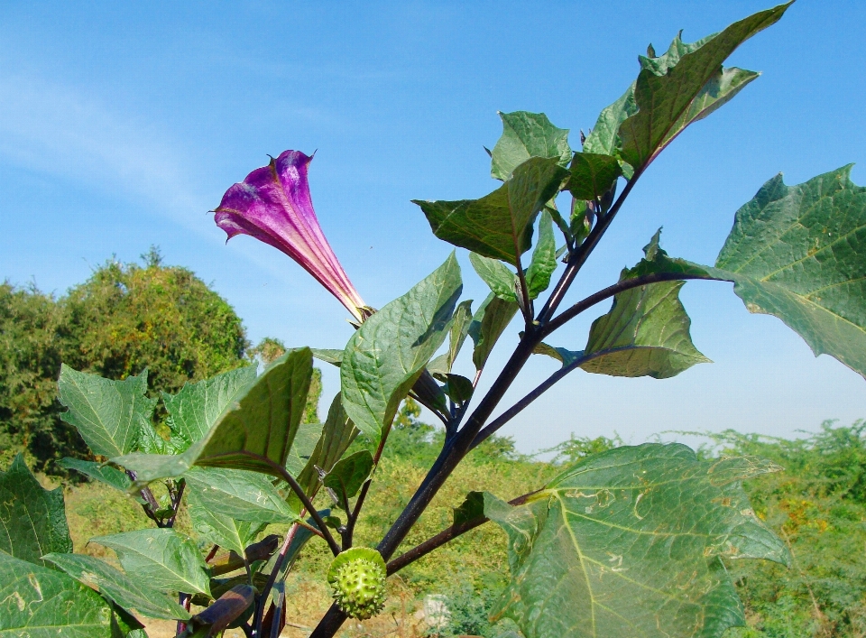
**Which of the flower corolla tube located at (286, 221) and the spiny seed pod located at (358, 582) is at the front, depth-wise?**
spiny seed pod

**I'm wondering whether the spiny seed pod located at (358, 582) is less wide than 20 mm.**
no

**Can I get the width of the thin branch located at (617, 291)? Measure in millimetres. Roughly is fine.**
5

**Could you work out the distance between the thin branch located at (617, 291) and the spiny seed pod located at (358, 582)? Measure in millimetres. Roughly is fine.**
204

